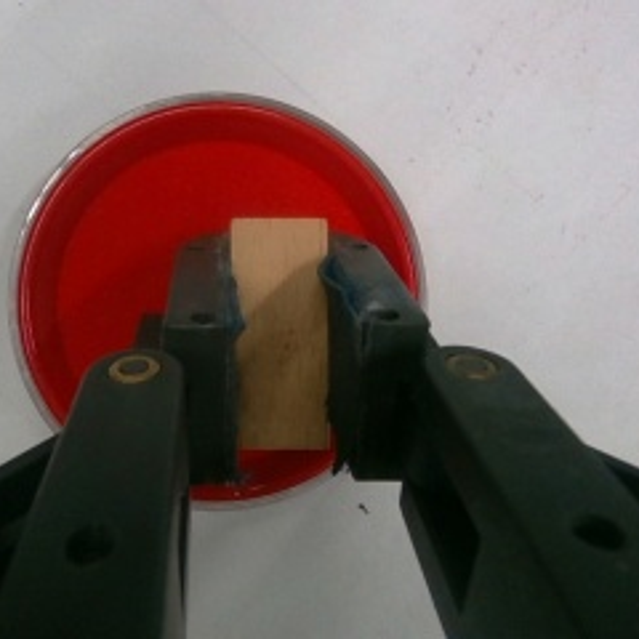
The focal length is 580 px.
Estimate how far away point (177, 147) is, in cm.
11.0
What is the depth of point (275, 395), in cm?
9.7
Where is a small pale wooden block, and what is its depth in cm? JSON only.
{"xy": [278, 246], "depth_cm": 9.5}
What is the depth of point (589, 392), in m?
0.13
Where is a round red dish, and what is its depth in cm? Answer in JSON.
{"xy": [206, 161], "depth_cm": 11.0}
